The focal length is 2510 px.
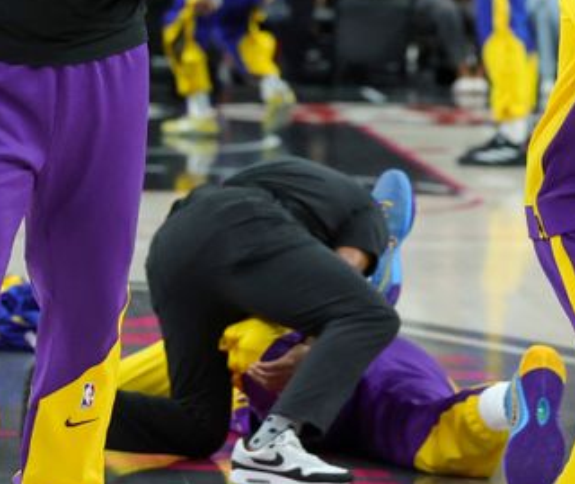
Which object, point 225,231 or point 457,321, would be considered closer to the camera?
point 225,231

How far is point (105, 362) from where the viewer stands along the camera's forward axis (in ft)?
16.2

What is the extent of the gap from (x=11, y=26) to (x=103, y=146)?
291 mm

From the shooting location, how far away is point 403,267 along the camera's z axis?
967 cm

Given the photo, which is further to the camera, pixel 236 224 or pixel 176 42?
pixel 176 42

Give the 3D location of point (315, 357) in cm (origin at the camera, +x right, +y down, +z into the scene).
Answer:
(7, 29, 627)

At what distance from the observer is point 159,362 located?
6.64m

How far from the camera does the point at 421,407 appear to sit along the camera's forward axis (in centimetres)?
646

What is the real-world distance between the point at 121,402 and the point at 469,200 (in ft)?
17.6

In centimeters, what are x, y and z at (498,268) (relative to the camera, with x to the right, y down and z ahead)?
(82, 10, 968)

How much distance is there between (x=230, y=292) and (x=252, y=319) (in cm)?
28

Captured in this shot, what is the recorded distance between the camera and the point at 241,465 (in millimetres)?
6250

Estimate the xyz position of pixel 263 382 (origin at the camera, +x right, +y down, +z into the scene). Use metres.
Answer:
(-0.06, 0.36, 6.57)

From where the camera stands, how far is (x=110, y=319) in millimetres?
4928

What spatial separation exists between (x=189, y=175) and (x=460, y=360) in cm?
433

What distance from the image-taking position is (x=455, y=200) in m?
11.6

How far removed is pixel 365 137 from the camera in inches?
541

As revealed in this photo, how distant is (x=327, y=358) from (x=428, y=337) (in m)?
2.04

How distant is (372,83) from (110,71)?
39.4 feet

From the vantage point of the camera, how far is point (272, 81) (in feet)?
49.1

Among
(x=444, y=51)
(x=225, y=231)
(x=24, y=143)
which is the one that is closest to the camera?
(x=24, y=143)

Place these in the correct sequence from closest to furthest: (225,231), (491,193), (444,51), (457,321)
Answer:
1. (225,231)
2. (457,321)
3. (491,193)
4. (444,51)
